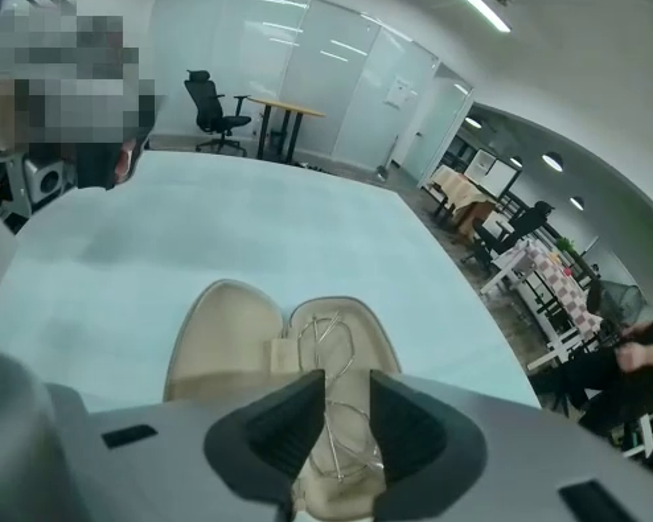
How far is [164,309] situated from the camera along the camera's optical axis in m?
0.155

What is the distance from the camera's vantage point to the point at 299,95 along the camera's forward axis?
2491mm

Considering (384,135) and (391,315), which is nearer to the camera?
(391,315)

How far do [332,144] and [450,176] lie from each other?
194.2 cm

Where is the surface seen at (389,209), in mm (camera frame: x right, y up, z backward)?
(151, 127, -464)

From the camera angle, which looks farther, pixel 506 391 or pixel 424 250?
pixel 424 250

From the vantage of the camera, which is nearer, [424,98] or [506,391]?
[506,391]

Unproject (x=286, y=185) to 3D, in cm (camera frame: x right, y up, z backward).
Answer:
(-8.2, 15.2, -39.1)

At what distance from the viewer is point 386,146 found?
3256 mm

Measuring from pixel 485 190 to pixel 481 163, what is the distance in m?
0.443

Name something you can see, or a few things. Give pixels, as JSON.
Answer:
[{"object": "beige glasses case", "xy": [222, 336]}]

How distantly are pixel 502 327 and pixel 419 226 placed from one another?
6.285ft

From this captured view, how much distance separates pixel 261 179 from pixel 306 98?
3108mm

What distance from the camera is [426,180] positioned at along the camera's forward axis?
3.795m

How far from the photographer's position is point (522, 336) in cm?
141.6

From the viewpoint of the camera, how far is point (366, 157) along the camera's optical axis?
336.9 centimetres

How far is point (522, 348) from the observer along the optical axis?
129.5 cm

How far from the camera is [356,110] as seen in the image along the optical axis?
2.762m
